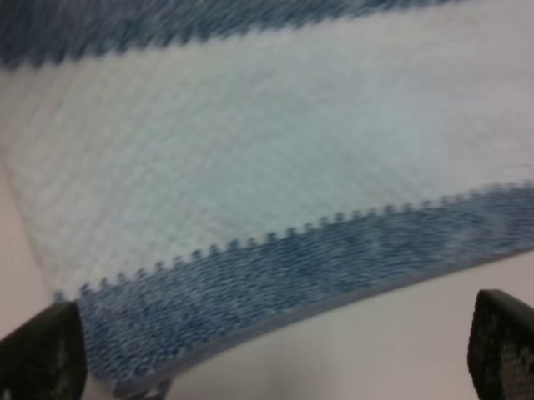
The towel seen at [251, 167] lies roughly 11.1 cm from the fingertips.
